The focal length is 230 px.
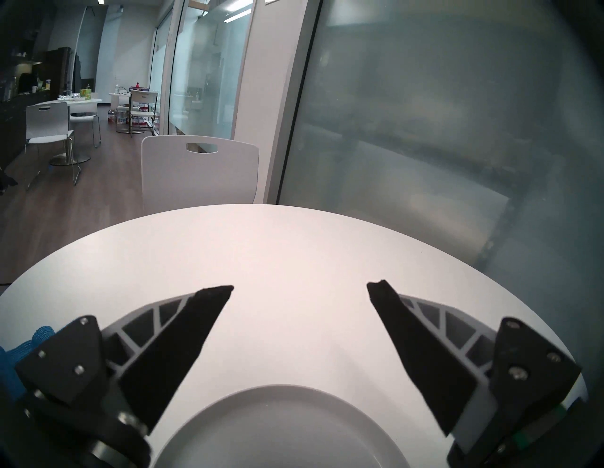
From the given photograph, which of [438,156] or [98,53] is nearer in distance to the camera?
[438,156]

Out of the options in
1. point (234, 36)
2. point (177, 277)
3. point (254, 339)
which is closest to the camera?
point (254, 339)

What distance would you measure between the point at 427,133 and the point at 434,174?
0.416 feet

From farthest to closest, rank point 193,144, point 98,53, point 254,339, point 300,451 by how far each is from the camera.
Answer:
1. point 98,53
2. point 193,144
3. point 254,339
4. point 300,451

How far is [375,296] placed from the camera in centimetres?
10.6

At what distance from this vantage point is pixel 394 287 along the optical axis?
0.372 metres

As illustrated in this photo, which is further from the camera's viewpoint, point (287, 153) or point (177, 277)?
point (287, 153)

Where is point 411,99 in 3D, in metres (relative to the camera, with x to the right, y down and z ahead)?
(0.350, -0.401, 0.662)

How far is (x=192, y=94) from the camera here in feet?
7.476

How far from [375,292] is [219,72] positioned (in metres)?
2.151

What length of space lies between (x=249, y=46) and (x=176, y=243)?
1.326 metres

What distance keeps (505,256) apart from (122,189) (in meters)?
2.776

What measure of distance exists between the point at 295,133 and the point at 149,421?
3.728ft

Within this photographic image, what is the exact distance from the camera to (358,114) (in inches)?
31.98

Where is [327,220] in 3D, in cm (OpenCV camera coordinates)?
(6.9, -1.8, 55.3)

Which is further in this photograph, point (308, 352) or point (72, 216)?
point (72, 216)

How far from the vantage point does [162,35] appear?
3390 millimetres

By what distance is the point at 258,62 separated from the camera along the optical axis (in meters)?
1.115

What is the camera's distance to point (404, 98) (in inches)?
26.76

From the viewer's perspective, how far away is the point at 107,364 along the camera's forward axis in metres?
0.051

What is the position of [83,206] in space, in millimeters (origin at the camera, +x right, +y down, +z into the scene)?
(-1805, -181, 1649)

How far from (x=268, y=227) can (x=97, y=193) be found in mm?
2339

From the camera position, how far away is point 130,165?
265.1 centimetres
